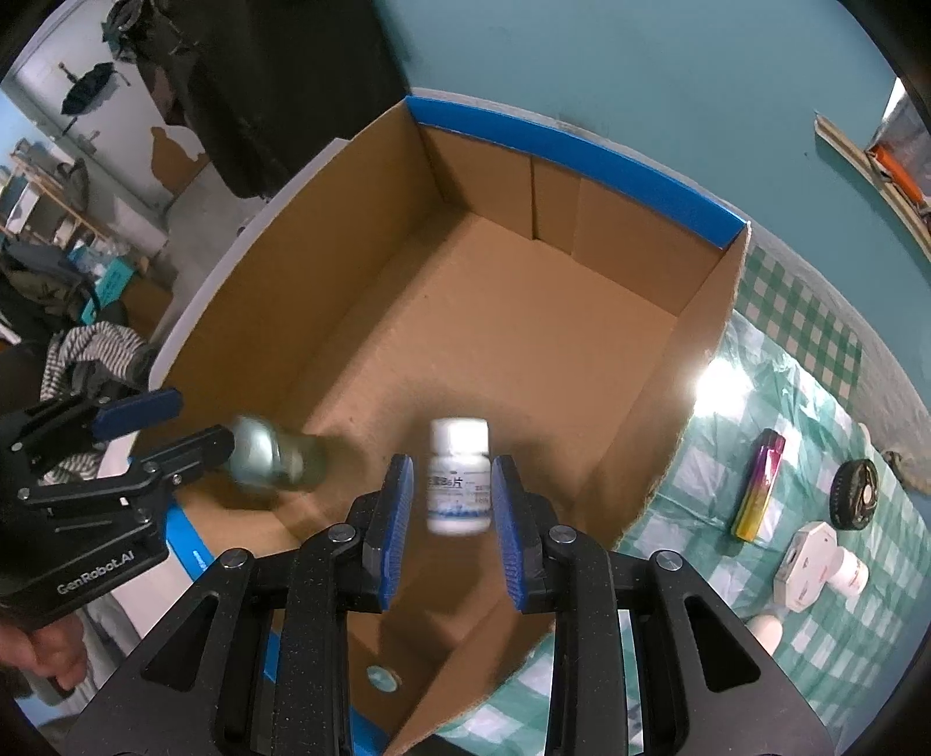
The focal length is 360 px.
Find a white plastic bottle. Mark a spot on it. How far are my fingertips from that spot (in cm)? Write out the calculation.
Where the fingertips would meet: pixel (453, 475), depth ≈ 12.9 cm
White plastic bottle: pixel (460, 466), depth ≈ 10.6 cm
Ahead = object depth − fingertip depth = 10.6 − 12.9 = -2.3 cm
Right of the fingertips ≈ 0.2 cm
Down from the fingertips ≈ -1.0 cm
Distance = √(ahead² + right² + down²) = √((-2.3)² + 0.2² + (-1.0)²) = 2.5 cm
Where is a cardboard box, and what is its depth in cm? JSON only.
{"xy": [441, 274], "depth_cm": 26.4}
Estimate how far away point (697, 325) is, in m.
0.143
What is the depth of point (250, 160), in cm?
72.0
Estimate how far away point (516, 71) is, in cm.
58.8
